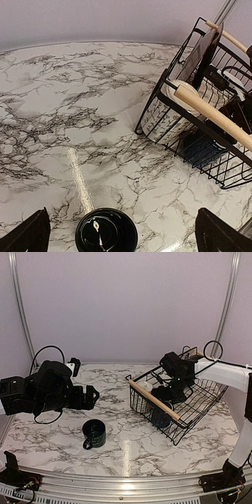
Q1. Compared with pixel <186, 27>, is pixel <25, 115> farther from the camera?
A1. Nope

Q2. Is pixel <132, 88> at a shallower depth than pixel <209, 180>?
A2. Nope

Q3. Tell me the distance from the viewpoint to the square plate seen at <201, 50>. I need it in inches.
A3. Approximately 15.9 inches

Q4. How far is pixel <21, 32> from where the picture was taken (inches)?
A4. Approximately 17.0 inches

